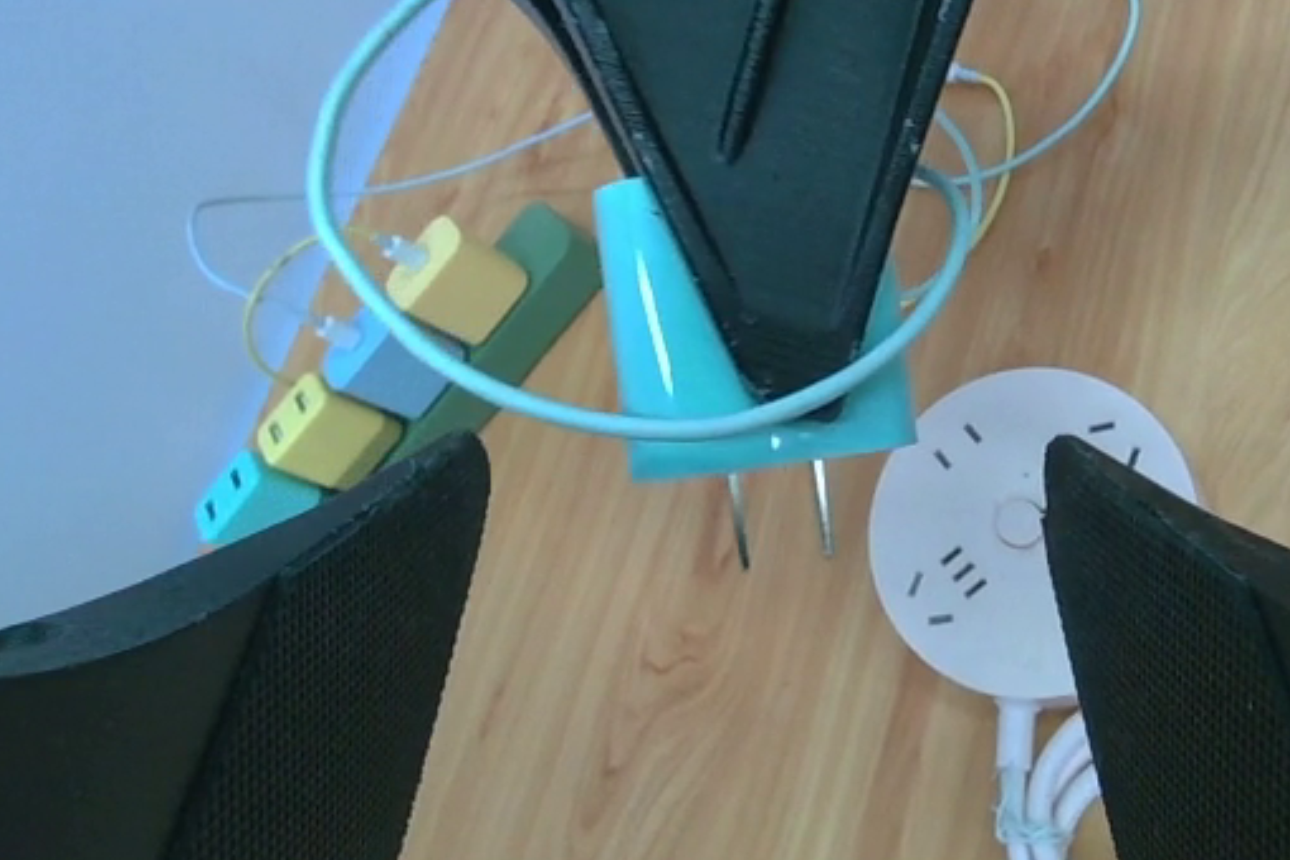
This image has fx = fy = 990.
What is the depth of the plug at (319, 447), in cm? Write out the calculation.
Physical size ≈ 4.1 cm
Endpoints: (303, 476), (349, 397)
Apparent size = √((349 − 303)² + (476 − 397)²) = 91 px
Distance = focal length × physical size ÷ apparent size = 990 × 4.1 ÷ 91 = 44.6 cm
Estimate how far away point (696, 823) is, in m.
0.339
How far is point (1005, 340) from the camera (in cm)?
35.1
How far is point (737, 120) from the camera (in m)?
0.125
